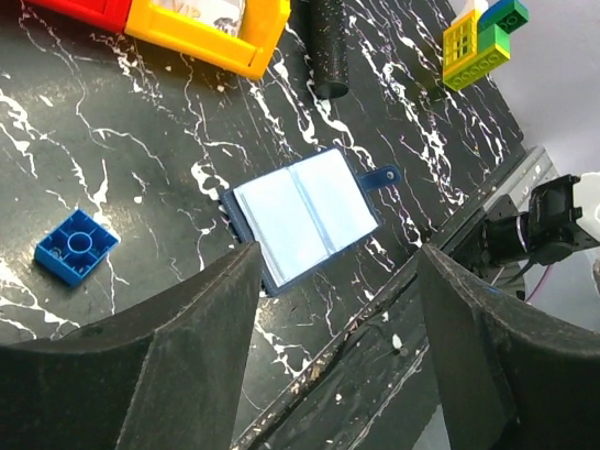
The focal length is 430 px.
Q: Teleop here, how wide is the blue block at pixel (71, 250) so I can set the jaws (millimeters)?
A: 40 millimeters
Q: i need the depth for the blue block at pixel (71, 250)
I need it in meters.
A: It's about 0.261 meters away.
